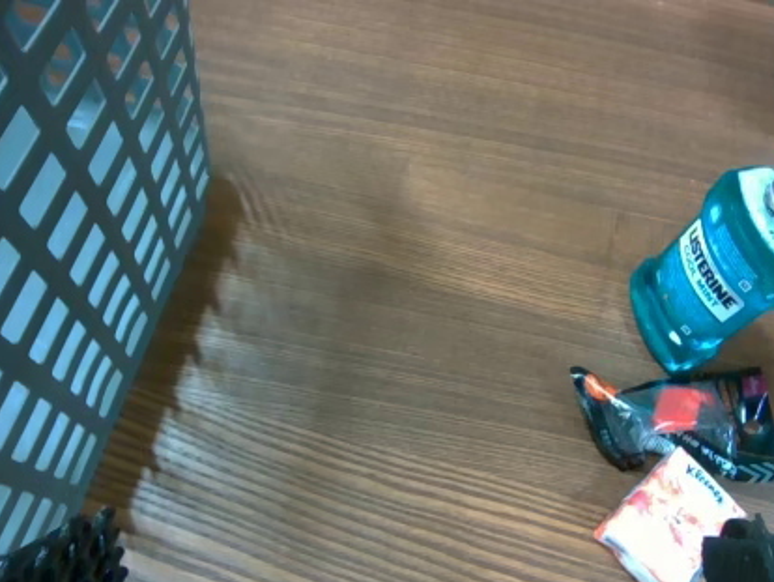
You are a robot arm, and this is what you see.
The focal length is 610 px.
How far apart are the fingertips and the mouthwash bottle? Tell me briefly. Distance from the fingertips to the mouthwash bottle: 0.295 m.
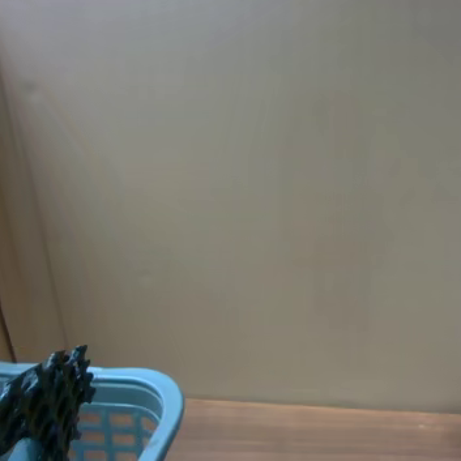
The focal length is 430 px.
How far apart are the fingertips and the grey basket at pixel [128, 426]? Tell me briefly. Distance from the fingertips to the grey basket: 0.404 m.
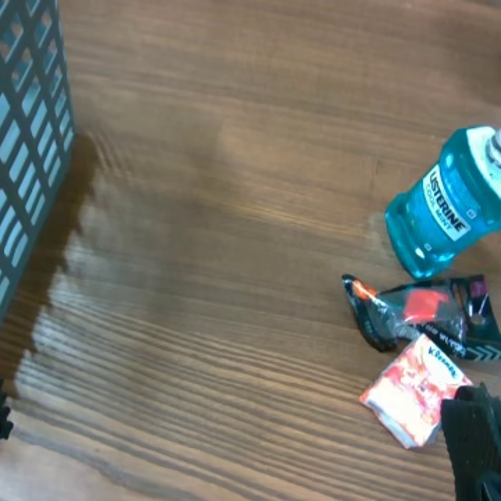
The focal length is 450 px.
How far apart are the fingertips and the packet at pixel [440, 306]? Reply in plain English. Distance from the fingertips to the packet at pixel [440, 306]: 0.339 m.
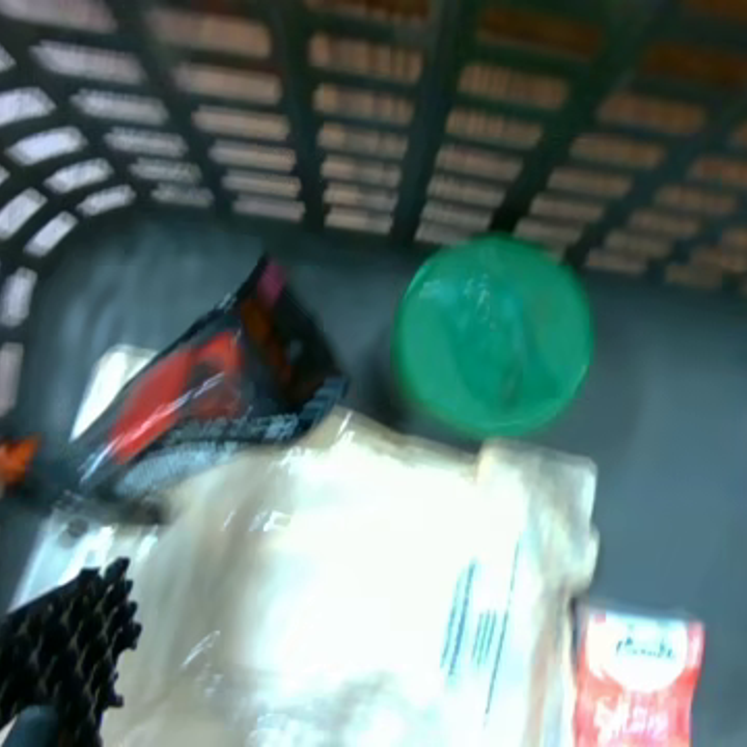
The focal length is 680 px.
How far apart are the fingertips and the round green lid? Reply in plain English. Distance from the fingertips to the round green lid: 0.135 m.
